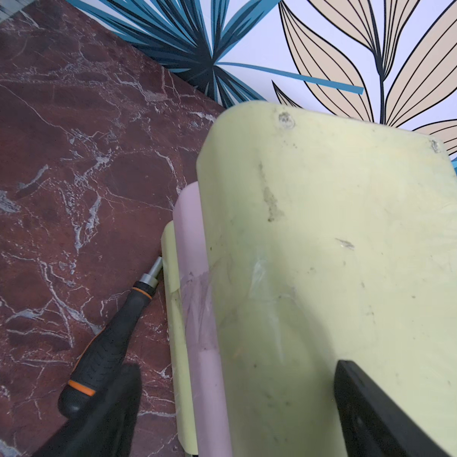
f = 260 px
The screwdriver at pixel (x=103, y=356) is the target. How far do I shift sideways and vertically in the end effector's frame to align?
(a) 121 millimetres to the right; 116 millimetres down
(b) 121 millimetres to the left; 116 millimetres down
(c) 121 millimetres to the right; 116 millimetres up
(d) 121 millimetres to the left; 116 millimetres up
b
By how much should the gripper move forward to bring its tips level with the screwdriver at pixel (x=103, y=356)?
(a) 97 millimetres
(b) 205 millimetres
a
